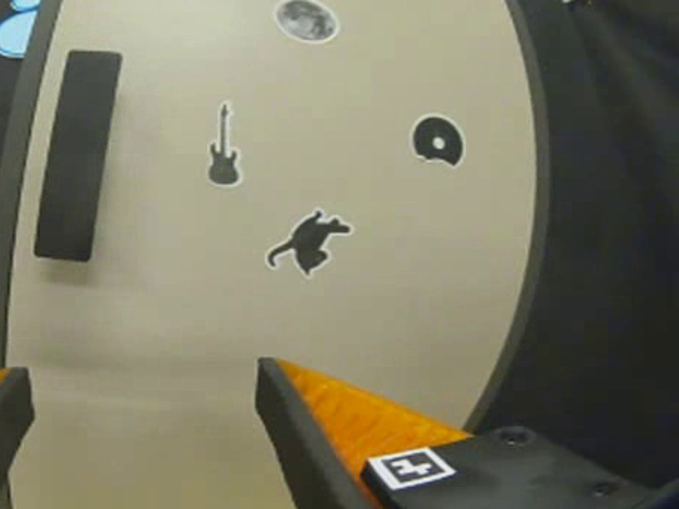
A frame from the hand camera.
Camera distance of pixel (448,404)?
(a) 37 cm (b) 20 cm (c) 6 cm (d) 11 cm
a
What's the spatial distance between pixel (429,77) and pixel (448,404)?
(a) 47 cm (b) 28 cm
b
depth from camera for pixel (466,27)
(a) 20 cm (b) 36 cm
b
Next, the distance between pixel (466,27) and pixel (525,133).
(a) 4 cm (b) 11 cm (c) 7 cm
b
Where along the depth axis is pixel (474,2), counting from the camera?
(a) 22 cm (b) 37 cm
b
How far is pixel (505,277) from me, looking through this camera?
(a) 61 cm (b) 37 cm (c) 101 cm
b
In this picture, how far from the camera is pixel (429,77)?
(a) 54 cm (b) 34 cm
b
